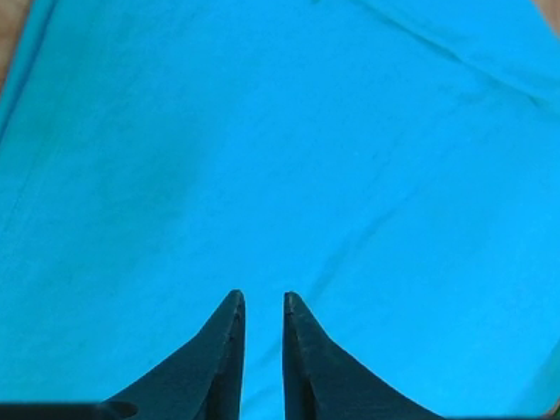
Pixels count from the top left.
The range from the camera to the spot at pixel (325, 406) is 8 cm.
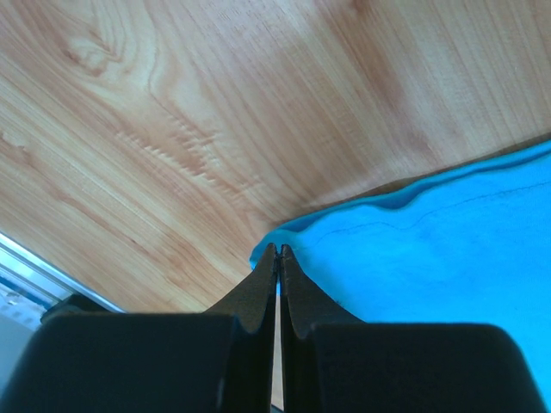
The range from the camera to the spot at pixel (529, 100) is 11 cm.
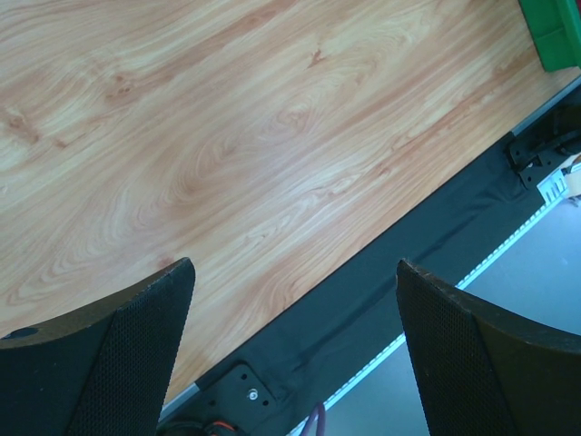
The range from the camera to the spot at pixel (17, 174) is 30 cm.
